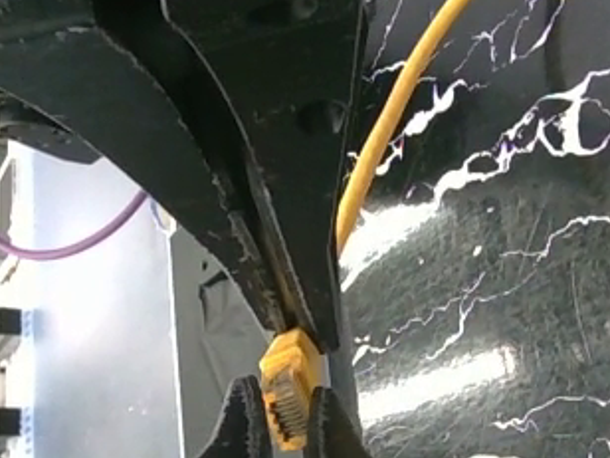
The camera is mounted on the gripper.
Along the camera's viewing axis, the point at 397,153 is 13in out.
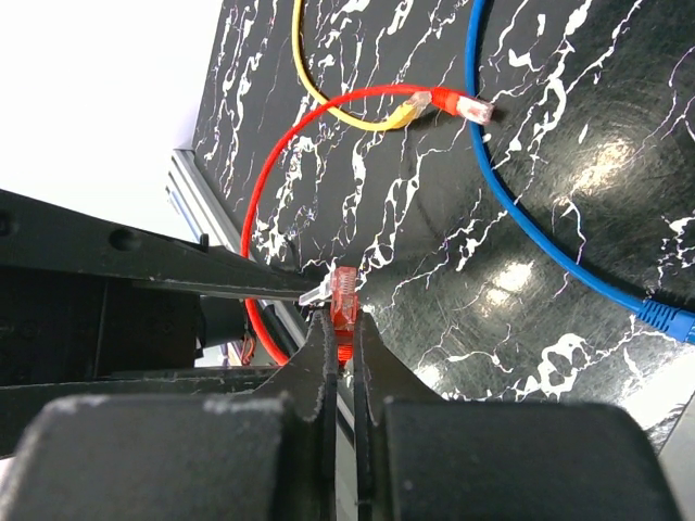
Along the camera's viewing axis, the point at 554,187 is 10in out.
